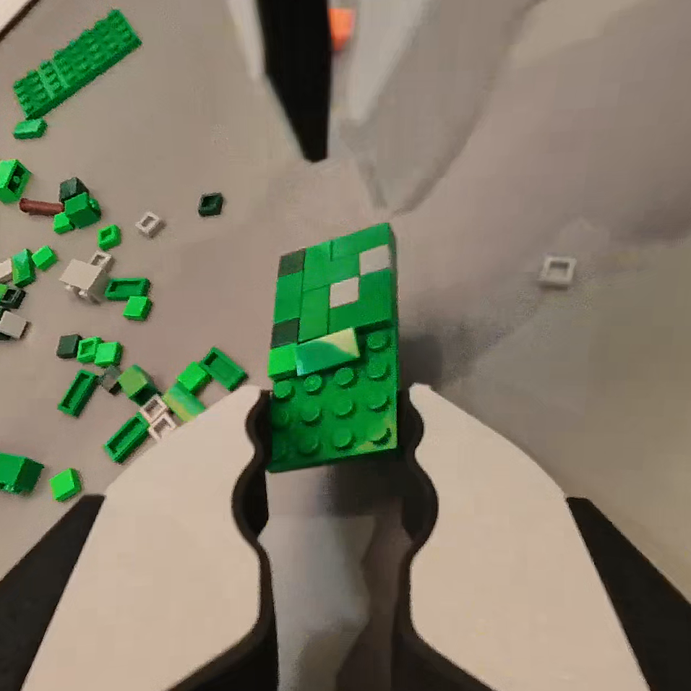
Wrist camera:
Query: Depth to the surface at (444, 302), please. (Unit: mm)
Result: about 173 mm
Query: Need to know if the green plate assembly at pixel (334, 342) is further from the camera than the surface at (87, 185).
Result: no
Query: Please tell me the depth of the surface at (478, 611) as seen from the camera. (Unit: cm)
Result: about 7.0 cm
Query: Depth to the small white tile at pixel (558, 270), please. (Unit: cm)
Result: about 16.7 cm
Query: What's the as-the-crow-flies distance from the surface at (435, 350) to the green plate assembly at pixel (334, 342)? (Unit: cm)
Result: about 3.8 cm
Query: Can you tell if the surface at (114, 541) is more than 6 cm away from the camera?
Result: yes
